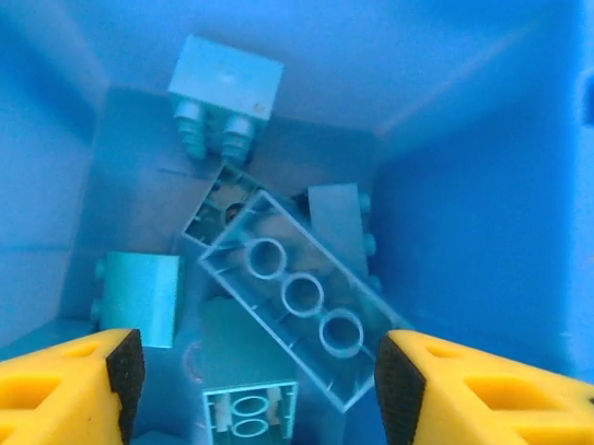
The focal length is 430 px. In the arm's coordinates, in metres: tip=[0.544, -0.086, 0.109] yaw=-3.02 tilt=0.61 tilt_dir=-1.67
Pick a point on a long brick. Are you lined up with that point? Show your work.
Long brick: at (293, 294)
Going straight down, the gripper lands at: (237, 312)
Offset right in the image ≈ 0.018 m
Offset up in the image ≈ 0.008 m
Image right, in the arm's axes = (cos(yaw), sin(yaw)) = (cos(-3.02), sin(-3.02)) = (-0.993, -0.121)
Image up, in the arm's axes = (-sin(yaw), cos(yaw)) = (0.121, -0.993)
Move = offset right × image right + offset up × image up = 0.018 × (-0.993, -0.121) + 0.008 × (0.121, -0.993) = (-0.017, -0.010) m
Goal = tip + move = (0.544, -0.086) + (-0.017, -0.010) = (0.527, -0.096) m
Length of the move = √((-0.017)² + (-0.010)²) = 0.01972 m
Lined up (within 0.02 m)? 0.01972 < 0.02, so yes
